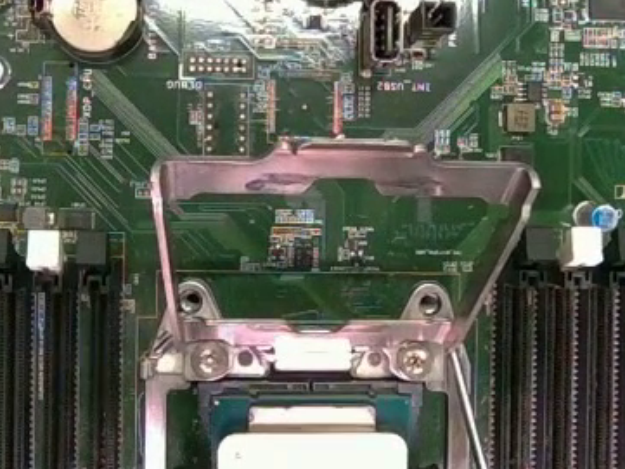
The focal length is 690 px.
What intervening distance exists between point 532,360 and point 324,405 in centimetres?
5.0

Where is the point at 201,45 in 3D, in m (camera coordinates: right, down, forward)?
(-0.026, -0.044, 0.158)

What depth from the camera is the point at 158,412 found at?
0.516ft

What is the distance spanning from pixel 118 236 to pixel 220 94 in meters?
0.041

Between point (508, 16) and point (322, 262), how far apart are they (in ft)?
0.242

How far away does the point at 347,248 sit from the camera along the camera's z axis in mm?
163

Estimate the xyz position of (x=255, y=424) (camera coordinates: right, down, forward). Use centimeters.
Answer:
(-1.3, 4.2, 15.5)

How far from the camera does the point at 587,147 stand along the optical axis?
16.8 cm

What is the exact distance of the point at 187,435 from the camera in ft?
0.522

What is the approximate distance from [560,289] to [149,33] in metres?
0.112

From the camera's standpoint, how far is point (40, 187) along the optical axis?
15.5 cm

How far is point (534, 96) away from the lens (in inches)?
6.51

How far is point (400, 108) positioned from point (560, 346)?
67 mm

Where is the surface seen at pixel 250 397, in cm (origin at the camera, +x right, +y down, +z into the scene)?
(-1.4, 3.6, 15.5)

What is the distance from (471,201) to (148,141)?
78mm

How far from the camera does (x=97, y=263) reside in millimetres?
140

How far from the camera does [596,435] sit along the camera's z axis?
166 millimetres

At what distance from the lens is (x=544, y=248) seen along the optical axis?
14.9 cm
